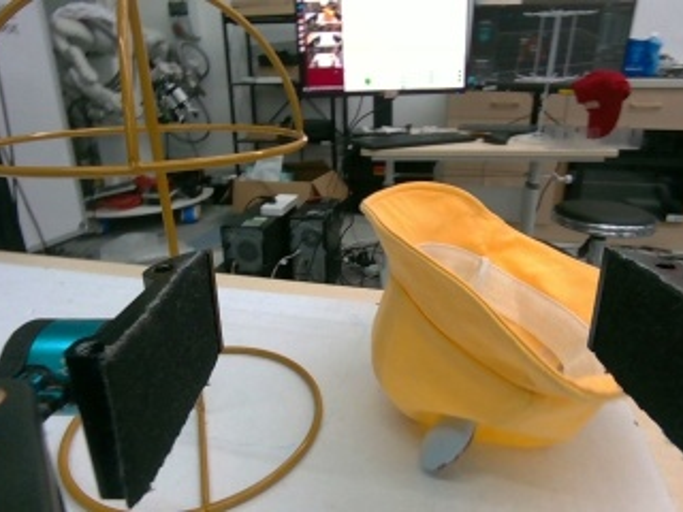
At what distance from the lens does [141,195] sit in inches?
113.23

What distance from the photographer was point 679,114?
215.0 cm

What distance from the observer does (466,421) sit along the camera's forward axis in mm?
241

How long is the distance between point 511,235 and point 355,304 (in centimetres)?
16.0

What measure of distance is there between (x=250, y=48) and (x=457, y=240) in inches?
128.44

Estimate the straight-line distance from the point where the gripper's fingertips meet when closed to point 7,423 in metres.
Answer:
0.08

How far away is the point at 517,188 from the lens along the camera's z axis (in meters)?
1.90

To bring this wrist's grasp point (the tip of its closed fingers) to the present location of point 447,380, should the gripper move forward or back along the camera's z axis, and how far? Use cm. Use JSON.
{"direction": "forward", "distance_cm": 11.4}

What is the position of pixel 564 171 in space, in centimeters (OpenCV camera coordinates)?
(112.7, -42.6, 229.9)

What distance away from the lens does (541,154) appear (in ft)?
4.59

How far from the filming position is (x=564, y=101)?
178.1 centimetres

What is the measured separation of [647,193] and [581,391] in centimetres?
275.0

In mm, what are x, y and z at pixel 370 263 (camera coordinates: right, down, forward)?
(139, 36, 2220)

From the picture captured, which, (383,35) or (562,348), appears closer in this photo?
(562,348)

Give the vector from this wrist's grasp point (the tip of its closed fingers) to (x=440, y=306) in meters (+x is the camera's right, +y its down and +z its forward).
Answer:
(0.032, 0.016, 0.096)

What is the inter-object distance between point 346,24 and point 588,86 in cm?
83.2

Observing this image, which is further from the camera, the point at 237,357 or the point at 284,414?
the point at 237,357

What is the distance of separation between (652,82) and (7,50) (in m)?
2.88

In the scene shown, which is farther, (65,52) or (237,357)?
(65,52)

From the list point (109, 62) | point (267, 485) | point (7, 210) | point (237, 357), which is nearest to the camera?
point (267, 485)

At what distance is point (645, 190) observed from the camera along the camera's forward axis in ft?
7.90

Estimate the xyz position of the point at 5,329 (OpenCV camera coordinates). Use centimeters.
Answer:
(-29.9, 6.6, 42.0)

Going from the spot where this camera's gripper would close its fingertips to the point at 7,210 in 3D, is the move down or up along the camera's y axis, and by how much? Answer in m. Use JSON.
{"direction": "up", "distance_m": 0.132}

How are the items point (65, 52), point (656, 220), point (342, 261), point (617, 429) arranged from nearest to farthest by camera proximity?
point (617, 429) < point (656, 220) < point (342, 261) < point (65, 52)

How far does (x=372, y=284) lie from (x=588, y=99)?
1.07 meters

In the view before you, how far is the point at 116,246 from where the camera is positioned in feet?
8.43

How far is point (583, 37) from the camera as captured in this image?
1516mm
